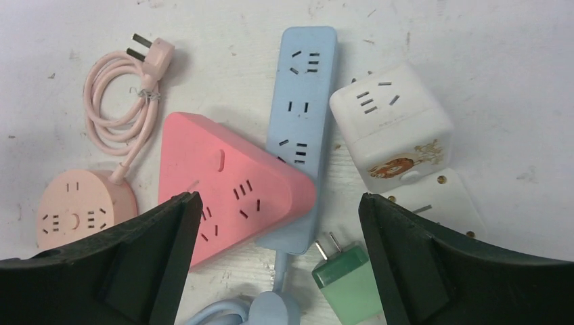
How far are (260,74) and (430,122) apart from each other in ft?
0.523

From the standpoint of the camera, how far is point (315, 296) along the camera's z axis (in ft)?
0.766

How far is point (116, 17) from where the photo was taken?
1.065 feet

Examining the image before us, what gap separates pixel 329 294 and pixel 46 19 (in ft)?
1.472

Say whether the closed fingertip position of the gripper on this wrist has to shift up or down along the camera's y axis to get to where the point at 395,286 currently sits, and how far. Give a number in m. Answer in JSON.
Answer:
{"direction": "down", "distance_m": 0.027}

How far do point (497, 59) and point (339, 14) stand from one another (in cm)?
12.6

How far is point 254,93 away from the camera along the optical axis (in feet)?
0.874

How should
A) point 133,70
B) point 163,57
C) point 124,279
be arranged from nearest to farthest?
point 124,279 < point 163,57 < point 133,70

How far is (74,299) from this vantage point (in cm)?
6.1

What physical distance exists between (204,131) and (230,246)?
0.277ft

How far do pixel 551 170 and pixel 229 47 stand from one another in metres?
0.272

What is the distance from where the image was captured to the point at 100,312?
6.9 centimetres

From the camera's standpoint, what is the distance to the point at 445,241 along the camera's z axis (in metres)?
0.083

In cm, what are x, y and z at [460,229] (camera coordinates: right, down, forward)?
(11.9, 4.5, 19.7)

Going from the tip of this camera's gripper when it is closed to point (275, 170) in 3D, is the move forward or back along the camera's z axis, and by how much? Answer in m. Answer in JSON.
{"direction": "forward", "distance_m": 0.036}

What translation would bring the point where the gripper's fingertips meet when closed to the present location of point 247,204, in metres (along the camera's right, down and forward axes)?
(-0.021, 0.010, 0.043)

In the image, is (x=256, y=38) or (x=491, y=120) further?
(x=256, y=38)

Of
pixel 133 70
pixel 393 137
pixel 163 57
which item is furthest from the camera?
pixel 133 70

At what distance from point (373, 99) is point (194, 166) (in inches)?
5.27

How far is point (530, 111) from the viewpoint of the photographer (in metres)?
0.203

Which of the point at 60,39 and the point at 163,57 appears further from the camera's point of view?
the point at 60,39

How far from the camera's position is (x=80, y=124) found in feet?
1.068

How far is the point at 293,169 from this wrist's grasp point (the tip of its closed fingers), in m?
0.054

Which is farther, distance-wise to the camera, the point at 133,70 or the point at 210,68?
the point at 133,70

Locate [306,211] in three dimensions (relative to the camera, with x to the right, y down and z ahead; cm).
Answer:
(1.5, 3.4, 20.4)

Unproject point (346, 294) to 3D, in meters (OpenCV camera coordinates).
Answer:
(0.043, 0.092, 0.202)

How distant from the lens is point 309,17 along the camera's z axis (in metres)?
0.258
